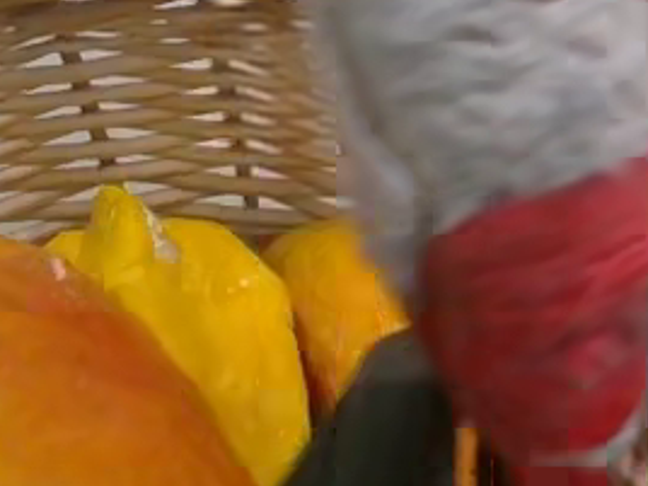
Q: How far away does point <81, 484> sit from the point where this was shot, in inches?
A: Roughly 5in from the viewpoint.
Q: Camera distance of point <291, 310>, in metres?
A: It's 0.21m away.
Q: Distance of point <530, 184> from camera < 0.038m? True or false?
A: False.
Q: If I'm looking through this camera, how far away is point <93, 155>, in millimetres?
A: The depth is 248mm.
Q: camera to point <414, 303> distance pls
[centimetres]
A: It's roughly 7cm from the lens.
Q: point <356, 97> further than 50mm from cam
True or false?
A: True.
